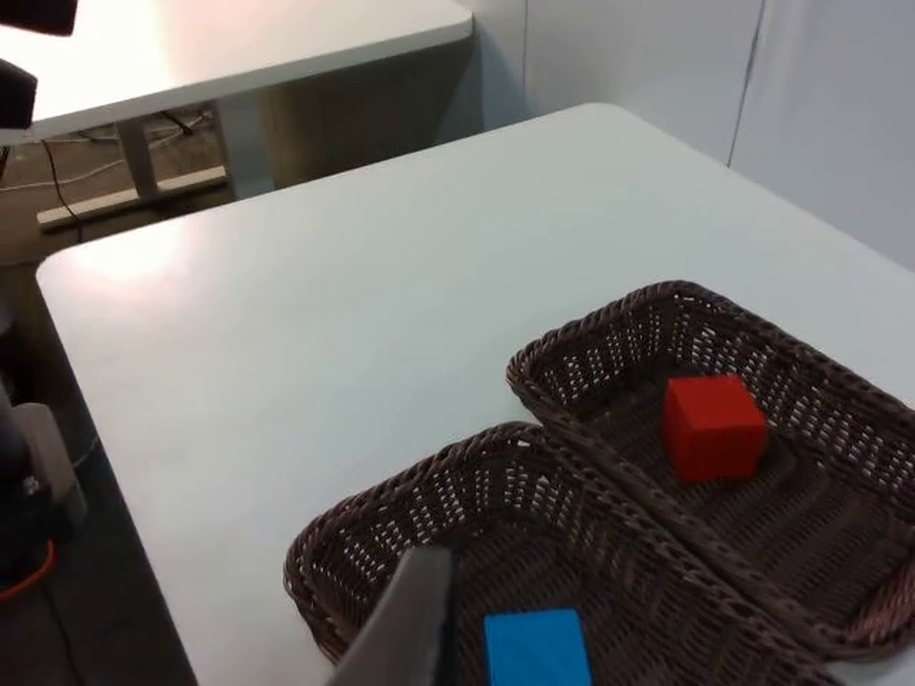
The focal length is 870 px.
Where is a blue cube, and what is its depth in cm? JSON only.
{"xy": [538, 648], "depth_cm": 43.7}
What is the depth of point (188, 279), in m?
0.79
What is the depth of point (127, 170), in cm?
240.0
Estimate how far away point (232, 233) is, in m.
0.85
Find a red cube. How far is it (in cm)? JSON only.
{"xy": [712, 423], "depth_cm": 54.9}
